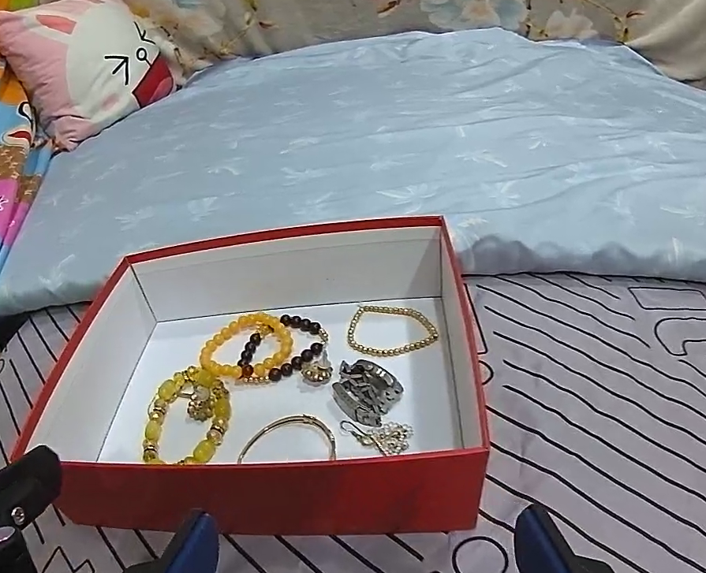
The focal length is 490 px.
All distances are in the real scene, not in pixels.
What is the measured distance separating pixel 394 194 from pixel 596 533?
0.305m

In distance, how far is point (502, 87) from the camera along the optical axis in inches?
27.80

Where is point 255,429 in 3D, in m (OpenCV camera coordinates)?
(-0.057, 0.081, 0.269)

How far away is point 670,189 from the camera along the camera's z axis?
409 mm

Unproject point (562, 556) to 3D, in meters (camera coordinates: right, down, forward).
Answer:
(0.043, 0.053, 0.082)

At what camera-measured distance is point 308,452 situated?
25.3 centimetres

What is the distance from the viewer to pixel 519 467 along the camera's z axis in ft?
0.746

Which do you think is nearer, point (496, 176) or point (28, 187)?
point (496, 176)

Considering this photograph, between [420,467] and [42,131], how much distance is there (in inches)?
36.30

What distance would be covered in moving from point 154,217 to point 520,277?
1.096 ft

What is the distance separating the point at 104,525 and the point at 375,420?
0.167m

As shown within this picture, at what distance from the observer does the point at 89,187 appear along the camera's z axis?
0.561 m

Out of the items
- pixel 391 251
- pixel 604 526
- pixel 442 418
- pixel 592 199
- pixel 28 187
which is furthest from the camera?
pixel 28 187

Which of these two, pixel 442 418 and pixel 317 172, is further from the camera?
pixel 317 172

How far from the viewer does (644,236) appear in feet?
1.128

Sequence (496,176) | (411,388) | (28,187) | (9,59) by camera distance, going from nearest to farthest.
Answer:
(411,388) → (496,176) → (28,187) → (9,59)

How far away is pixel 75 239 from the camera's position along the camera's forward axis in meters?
0.444

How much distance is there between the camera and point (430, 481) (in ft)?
0.583

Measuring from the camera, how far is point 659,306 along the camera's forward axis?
318mm

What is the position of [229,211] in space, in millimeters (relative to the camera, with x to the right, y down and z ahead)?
(-110, -70, 429)

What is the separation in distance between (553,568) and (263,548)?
0.168 metres

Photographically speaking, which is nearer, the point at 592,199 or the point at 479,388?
the point at 479,388

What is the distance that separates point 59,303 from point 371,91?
542mm
